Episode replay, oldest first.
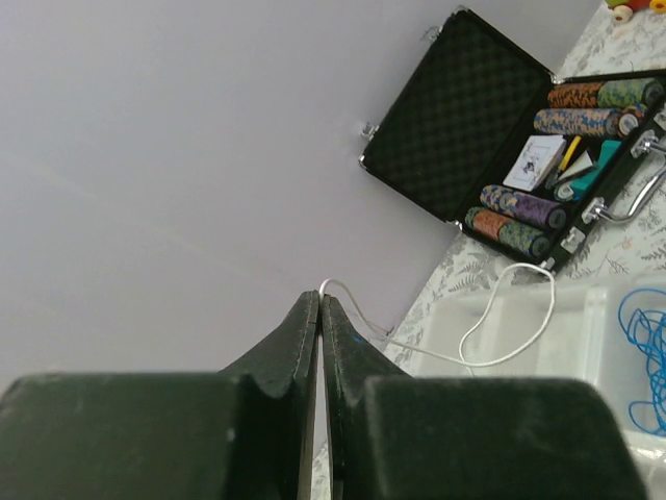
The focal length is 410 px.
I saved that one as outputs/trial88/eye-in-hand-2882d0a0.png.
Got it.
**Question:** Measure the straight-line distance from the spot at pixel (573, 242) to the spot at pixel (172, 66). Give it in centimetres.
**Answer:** They're about 61.4cm apart.

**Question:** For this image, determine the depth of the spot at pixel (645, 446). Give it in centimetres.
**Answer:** The depth is 31.0cm.

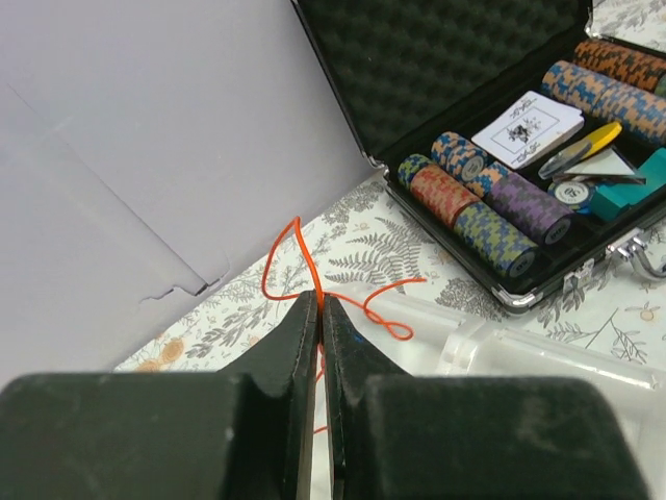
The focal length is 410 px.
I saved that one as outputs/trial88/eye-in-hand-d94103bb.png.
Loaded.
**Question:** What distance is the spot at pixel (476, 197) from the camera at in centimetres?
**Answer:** The camera is 37.5cm from the spot at pixel (476, 197).

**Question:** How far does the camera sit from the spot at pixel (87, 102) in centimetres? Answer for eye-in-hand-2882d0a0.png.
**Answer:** Maybe 59.3cm.

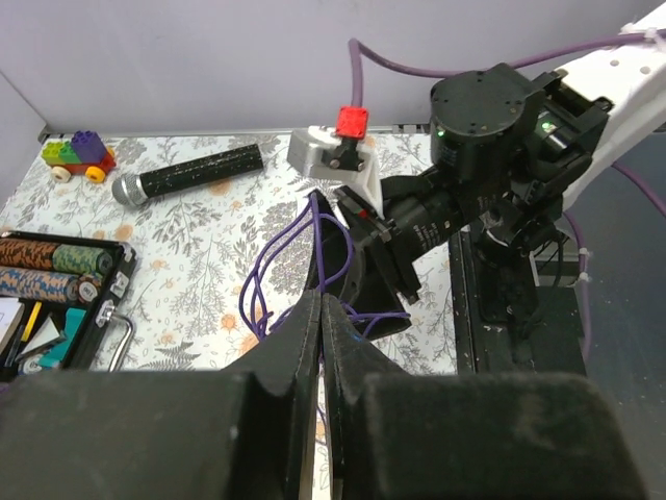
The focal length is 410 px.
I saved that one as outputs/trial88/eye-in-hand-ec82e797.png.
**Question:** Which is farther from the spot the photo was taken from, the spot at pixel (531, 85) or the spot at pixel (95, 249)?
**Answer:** The spot at pixel (95, 249) lies farther out.

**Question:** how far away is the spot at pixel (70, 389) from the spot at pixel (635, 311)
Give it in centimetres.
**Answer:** Roughly 59.5cm.

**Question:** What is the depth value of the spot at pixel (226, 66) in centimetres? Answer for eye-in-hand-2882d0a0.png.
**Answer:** The camera is 62.5cm from the spot at pixel (226, 66).

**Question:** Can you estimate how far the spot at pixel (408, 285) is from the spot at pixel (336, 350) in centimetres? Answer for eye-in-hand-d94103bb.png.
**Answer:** That's roughly 31.8cm.

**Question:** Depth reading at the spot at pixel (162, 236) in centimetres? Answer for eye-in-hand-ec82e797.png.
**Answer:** About 60.1cm from the camera.

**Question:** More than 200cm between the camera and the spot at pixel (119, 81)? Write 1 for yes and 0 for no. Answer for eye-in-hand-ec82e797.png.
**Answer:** 0

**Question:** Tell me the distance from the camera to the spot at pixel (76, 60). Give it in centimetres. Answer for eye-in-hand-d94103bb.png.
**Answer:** The spot at pixel (76, 60) sits about 30.9cm away.

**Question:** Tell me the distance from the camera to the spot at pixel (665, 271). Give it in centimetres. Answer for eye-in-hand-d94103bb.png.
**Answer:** 31.6cm, roughly.

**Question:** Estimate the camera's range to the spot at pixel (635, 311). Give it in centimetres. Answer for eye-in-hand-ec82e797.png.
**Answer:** Looks like 47.9cm.

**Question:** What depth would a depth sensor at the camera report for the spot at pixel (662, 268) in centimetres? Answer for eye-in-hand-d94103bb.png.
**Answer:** Around 32.0cm.

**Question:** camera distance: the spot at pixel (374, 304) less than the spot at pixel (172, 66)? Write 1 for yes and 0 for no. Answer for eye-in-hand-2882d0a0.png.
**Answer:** 0

